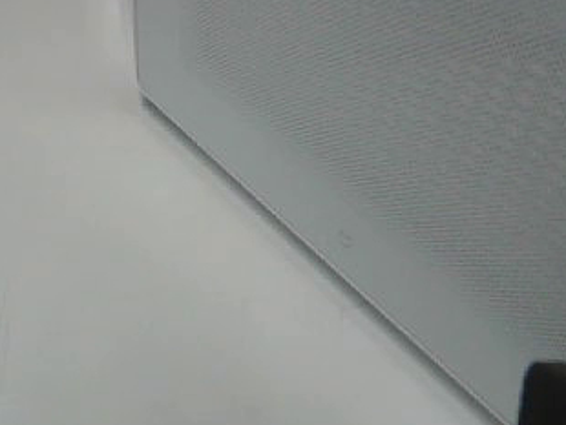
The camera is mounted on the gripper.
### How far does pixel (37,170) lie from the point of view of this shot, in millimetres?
503 millimetres.

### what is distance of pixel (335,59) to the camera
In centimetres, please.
38 centimetres.

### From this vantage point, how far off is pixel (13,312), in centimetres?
44 centimetres.

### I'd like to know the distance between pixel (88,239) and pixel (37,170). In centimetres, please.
6 centimetres.

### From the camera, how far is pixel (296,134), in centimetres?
43 centimetres.

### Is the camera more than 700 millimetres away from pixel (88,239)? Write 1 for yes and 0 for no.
0

